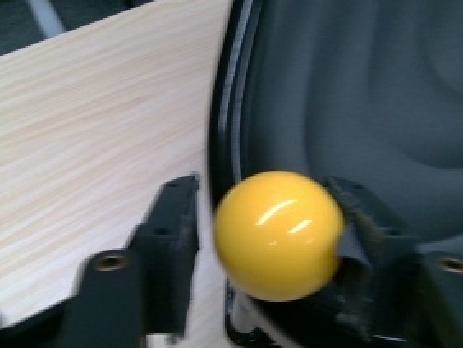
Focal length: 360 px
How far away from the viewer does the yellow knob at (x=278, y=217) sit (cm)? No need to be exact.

That's 8 centimeters.

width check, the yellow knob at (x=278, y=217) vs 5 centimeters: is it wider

No

